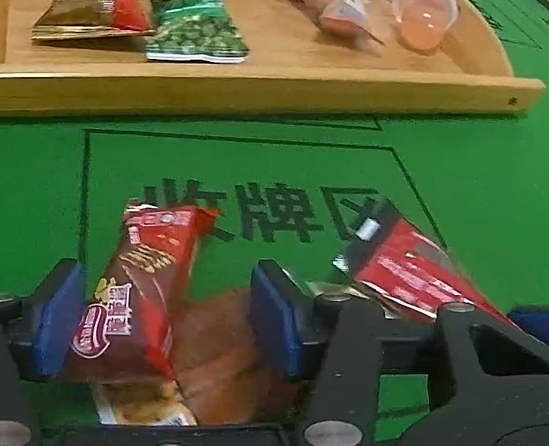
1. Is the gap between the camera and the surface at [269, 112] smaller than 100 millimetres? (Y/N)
N.
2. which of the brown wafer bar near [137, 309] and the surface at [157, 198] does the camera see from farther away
surface at [157, 198]
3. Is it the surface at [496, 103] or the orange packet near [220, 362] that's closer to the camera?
orange packet near [220, 362]
